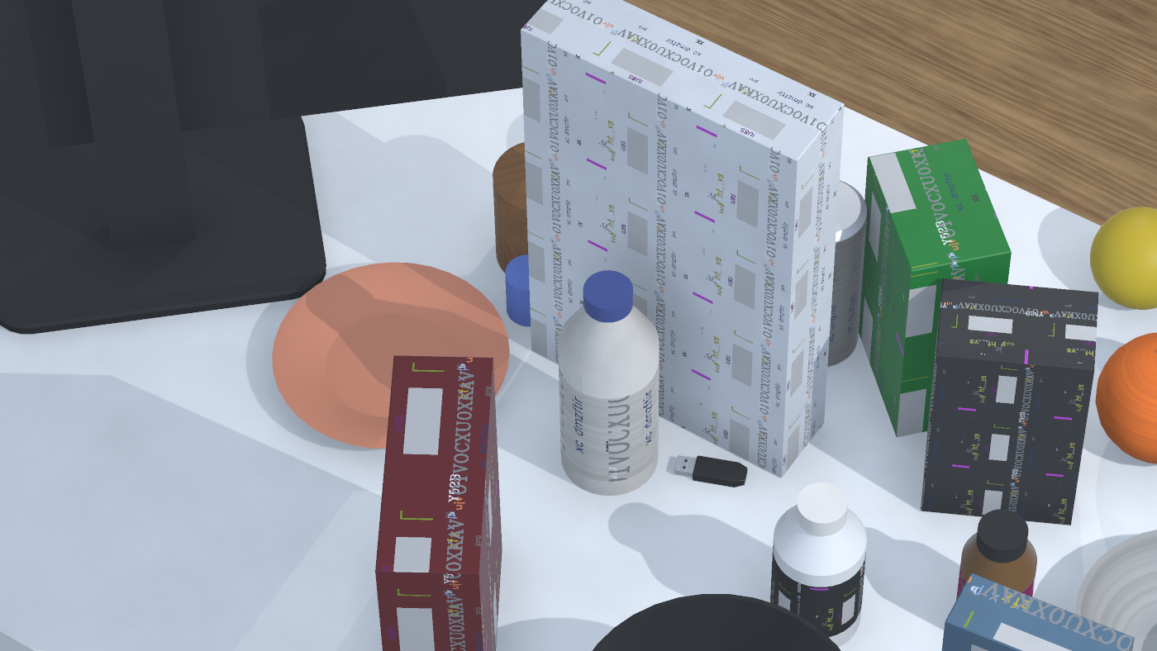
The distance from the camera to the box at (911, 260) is 8 ft.
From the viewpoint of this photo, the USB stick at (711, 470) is 8 ft away.
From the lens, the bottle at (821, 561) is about 7 ft away.
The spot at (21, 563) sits 8 ft from the camera.
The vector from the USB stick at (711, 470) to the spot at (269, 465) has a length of 1 ft.
